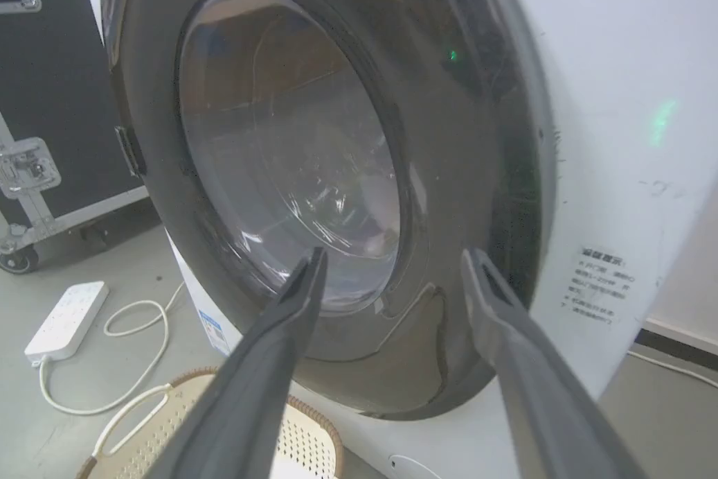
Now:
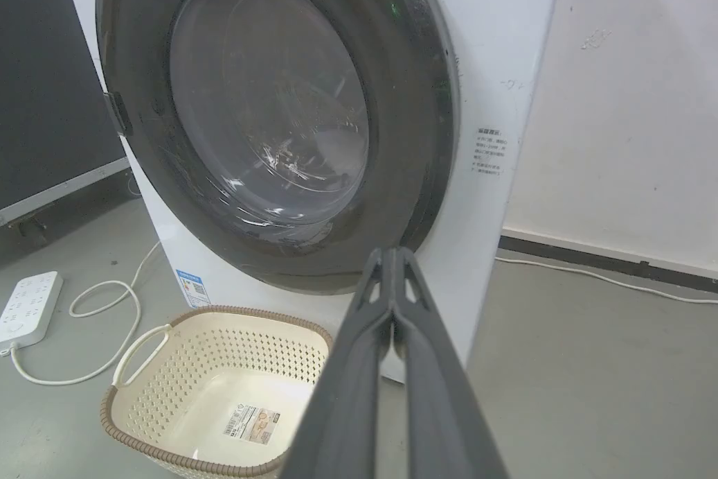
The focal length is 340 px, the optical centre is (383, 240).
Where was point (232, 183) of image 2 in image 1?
[249, 239]
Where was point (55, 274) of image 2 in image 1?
[101, 285]
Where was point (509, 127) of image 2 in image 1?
[644, 258]
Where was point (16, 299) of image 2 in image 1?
[60, 308]
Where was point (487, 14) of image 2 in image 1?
[628, 58]
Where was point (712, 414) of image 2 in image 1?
out of view
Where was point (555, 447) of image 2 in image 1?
out of view
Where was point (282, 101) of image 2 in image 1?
[305, 153]
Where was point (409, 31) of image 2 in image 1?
[473, 87]
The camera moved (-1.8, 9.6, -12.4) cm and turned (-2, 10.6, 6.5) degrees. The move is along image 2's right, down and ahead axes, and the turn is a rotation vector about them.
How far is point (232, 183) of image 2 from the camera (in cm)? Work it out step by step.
Match in image 1: (249, 239)
Lens distortion: small
Without the rotation = (249, 239) rotated by (2, -10.6, -6.5) degrees = (170, 247)
Disparity in y = 247 - 183 = 64 px
Pixels from centre = 247 - 240 = 7 px
Depth = (focal length * move down - pixels from centre * move ahead) / disparity = (340 * 9.6 - 7 * (-12.4)) / 64 = (3264 - (-86.8)) / 64 = 3350.8 / 64 = 52.4 cm
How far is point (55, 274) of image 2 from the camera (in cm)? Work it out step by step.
Match in image 1: (101, 285)
Lens distortion: too large to triangulate
Depth by eye: about 86.1 cm
